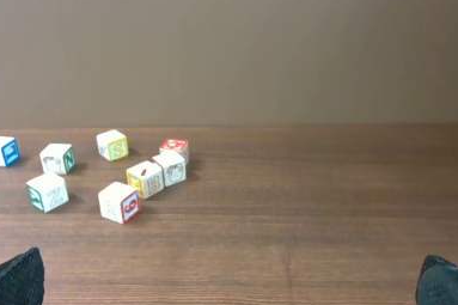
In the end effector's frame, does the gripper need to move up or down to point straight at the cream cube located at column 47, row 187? Go down.
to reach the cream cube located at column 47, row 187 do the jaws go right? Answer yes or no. No.
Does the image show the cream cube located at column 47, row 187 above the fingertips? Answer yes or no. Yes.
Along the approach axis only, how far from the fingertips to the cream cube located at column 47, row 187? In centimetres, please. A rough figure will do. Around 29 cm to go.
